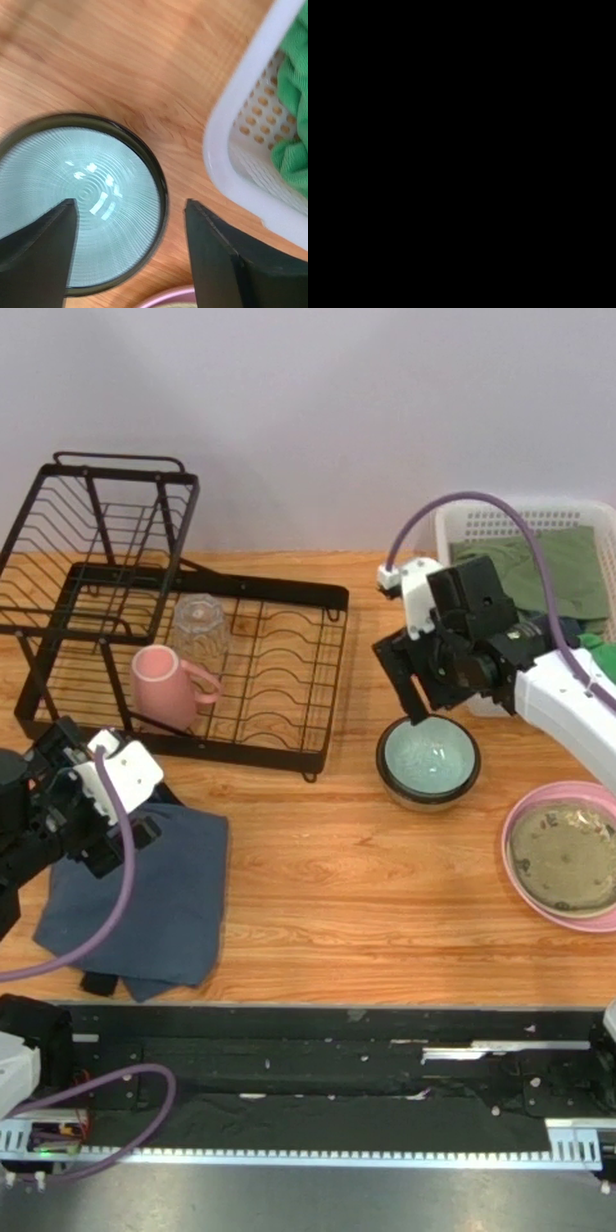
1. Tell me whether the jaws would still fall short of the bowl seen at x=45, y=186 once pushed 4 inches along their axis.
nope
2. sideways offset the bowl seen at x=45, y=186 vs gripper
left by 2.4 inches
